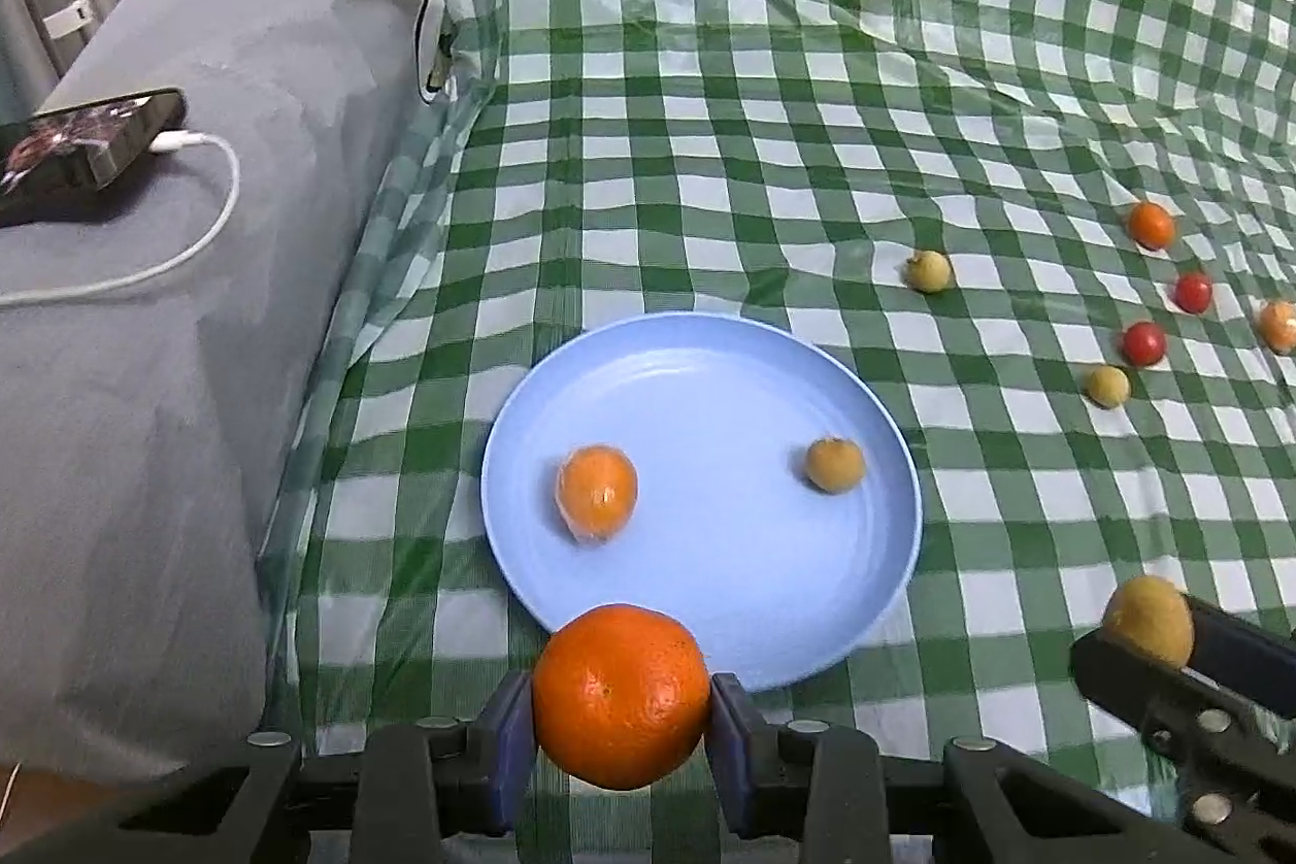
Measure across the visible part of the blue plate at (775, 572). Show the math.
True span: about 19.6 cm
Edge pixels: (493, 428), (917, 554)
Span in pixels = sqrt((917 - 493)^2 + (554 - 428)^2) = 442 px
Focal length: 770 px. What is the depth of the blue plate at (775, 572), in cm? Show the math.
Distance = focal length * true span / span in pixels = 770 * 19.6 / 442 = 34.1 cm
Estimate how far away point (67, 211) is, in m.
0.23
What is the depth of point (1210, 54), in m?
0.50
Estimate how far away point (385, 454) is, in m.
0.34
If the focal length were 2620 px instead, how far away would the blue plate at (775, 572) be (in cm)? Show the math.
Distance = focal length * true span / span in pixels = 2620 * 19.6 / 442 = 116.2 cm
